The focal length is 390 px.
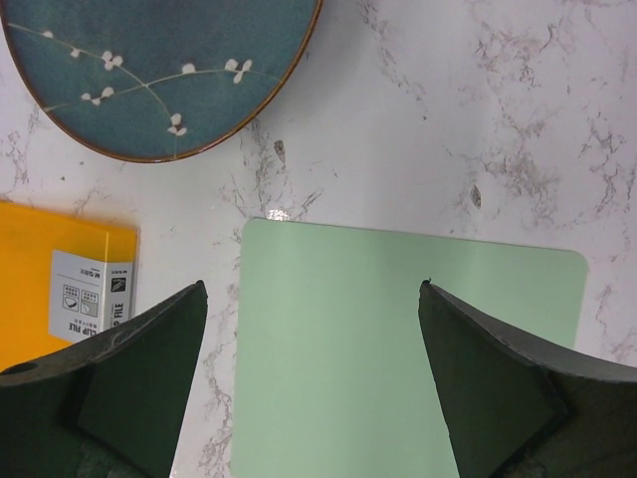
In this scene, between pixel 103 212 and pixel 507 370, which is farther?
pixel 103 212

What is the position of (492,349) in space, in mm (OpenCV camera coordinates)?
(40, 25, 88)

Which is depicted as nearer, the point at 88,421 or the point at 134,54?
the point at 88,421

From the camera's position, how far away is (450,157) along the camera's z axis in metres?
0.235

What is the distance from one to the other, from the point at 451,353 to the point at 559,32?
0.660 feet

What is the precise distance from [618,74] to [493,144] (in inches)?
2.79

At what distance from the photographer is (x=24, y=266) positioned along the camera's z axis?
1.063 feet

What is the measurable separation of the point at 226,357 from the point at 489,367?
0.773 feet

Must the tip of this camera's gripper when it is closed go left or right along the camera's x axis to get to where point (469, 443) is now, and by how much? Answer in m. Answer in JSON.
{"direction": "right", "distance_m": 0.042}

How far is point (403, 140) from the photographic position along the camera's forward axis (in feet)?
0.788

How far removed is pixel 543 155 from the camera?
22.2 centimetres

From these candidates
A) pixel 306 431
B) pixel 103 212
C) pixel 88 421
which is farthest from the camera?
pixel 103 212

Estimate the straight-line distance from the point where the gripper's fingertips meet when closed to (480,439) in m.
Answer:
0.074

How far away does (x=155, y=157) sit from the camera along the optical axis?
0.226 m

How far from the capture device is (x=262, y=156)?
0.265 m

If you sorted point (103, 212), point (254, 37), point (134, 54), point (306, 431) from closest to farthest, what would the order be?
point (254, 37), point (134, 54), point (306, 431), point (103, 212)

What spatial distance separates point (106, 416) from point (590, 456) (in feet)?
0.290

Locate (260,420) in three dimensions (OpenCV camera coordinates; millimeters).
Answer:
(-42, 136, 291)

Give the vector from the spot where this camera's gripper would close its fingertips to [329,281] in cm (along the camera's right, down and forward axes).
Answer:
(1.1, 0.7, 11.4)

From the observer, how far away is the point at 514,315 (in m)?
0.237

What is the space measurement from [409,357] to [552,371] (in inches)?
7.76

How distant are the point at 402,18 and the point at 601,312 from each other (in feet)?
0.686

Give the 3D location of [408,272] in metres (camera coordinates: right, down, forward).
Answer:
(0.059, 0.021, 0.249)

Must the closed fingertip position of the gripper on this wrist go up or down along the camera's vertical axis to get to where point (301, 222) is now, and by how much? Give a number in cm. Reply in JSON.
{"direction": "up", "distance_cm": 3.2}

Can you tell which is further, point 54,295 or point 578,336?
point 54,295

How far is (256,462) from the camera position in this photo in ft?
0.970

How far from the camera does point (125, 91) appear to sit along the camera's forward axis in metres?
0.244
